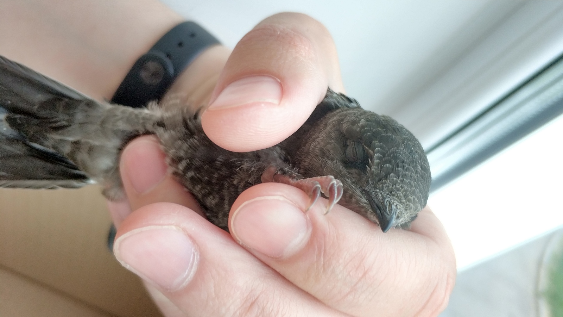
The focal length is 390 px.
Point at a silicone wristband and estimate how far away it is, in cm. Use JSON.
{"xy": [163, 64], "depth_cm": 8.1}
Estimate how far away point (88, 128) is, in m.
0.067
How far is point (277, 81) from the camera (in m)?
0.047
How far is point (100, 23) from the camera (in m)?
0.084
